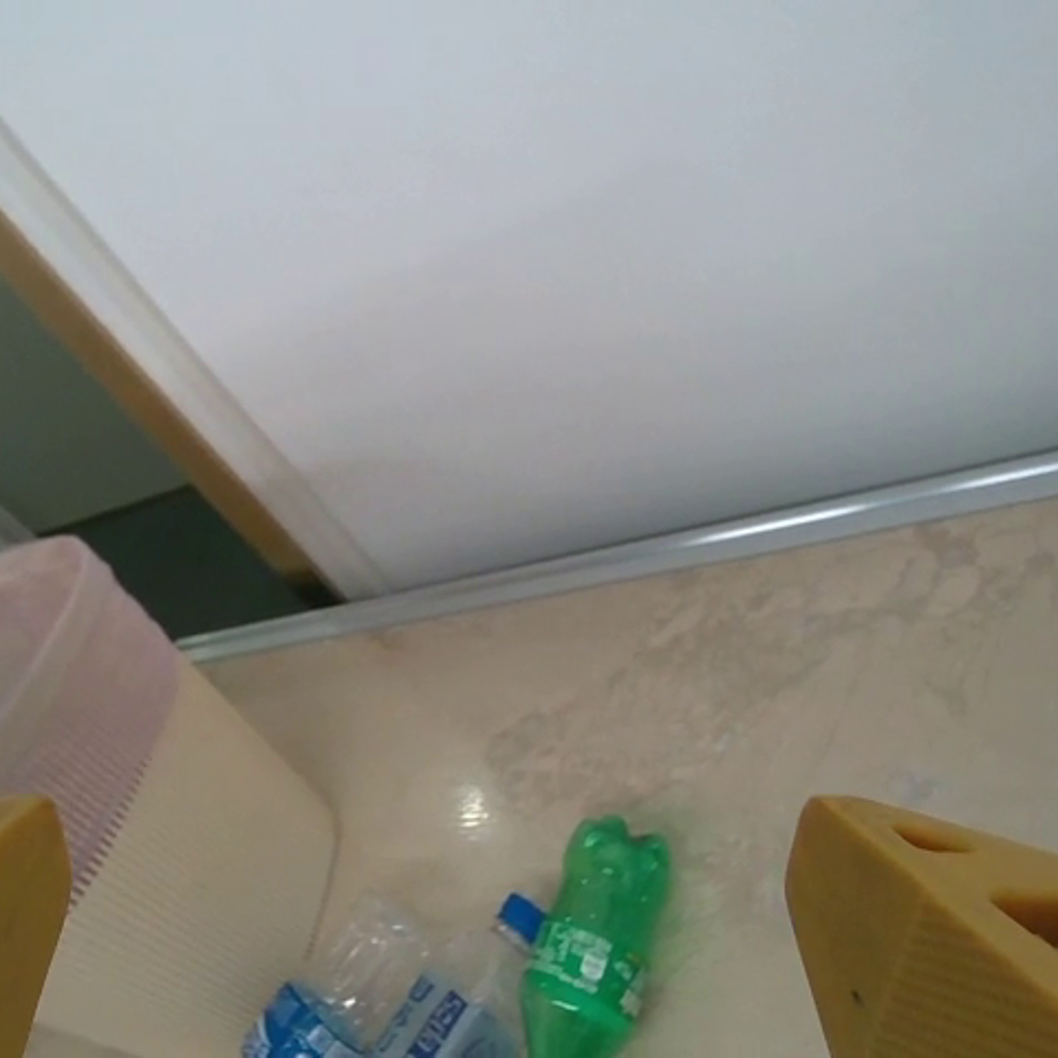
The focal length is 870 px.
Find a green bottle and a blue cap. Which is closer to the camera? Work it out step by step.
Green bottle: pixel (585, 979), depth ~ 44.2 cm
Blue cap: pixel (521, 913), depth ~ 50.3 cm
Compare the depths: 44.2 < 50.3
Closer: green bottle
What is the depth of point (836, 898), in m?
0.084
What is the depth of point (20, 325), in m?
2.808
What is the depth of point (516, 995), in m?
0.481
